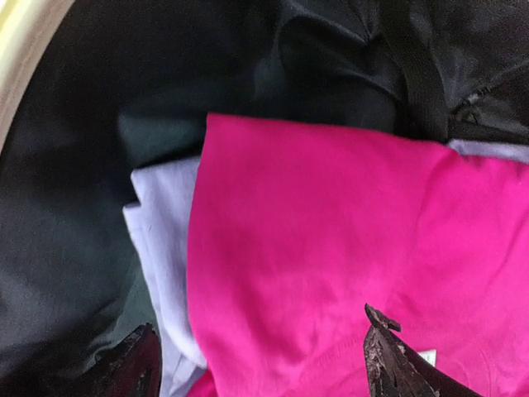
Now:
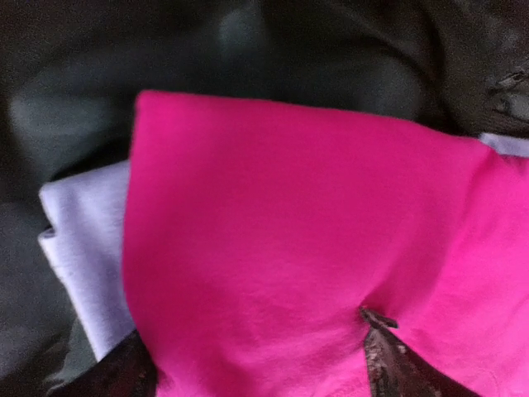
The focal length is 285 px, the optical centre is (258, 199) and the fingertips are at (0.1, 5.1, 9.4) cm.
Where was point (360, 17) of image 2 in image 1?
[349, 62]
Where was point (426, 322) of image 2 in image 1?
[409, 289]
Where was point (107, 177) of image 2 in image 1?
[179, 167]
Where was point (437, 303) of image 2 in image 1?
[416, 272]
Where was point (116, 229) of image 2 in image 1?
[184, 203]
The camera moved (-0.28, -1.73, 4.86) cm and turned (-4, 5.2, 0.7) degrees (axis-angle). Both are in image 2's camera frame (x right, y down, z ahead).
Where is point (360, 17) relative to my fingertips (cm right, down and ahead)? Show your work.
Same point in image 1: (349, 62)
Lens distortion: too large to triangulate
Estimated depth ≈ 8.9 cm
Right of the camera ≈ 3.9 cm
Down from the camera ≈ -7.0 cm
Offset = (right, down, depth) - fingertips = (3.9, -7.0, 8.9) - (0.1, 5.1, 9.4) = (3.8, -12.1, -0.5) cm
Between the fingers? no
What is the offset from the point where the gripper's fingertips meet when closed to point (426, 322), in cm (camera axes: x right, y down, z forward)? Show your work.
Same point in image 1: (409, 289)
Lens distortion: too large to triangulate
Estimated depth ≈ 10.6 cm
Right of the camera ≈ 7.6 cm
Down from the camera ≈ 5.6 cm
Offset = (right, down, depth) - fingertips = (7.6, 5.6, 10.6) - (0.1, 5.1, 9.4) = (7.5, 0.5, 1.2) cm
Between the fingers? no
